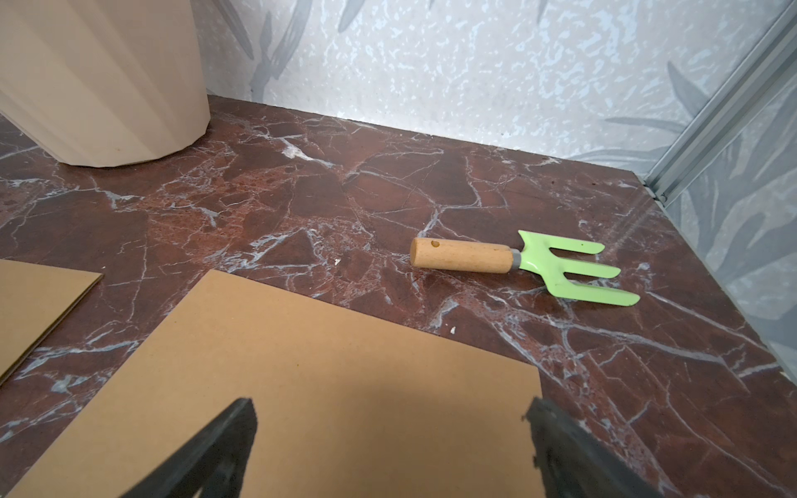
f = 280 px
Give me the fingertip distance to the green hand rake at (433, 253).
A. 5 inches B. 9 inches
A.

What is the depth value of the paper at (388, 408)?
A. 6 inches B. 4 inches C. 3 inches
A.

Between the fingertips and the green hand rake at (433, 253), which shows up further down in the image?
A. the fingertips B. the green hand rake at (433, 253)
A.

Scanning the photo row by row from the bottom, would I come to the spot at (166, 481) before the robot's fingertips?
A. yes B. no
A.

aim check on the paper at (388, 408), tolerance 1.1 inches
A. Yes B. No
B.

